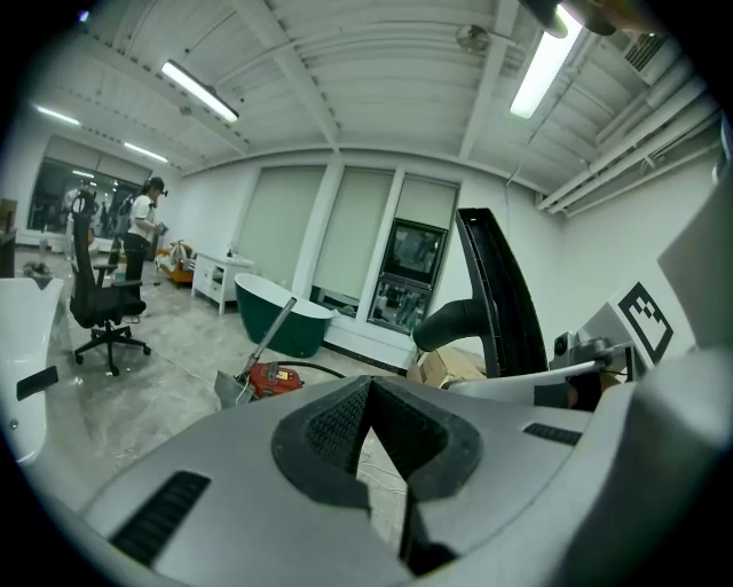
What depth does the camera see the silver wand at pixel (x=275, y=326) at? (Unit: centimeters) about 67.2 cm
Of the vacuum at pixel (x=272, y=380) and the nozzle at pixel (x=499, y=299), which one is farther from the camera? the vacuum
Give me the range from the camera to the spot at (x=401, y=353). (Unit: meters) about 1.956 m
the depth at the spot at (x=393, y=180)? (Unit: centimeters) about 200.3 cm
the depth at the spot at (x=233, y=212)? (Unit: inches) about 97.3 in
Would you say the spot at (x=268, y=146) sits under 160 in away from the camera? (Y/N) Y
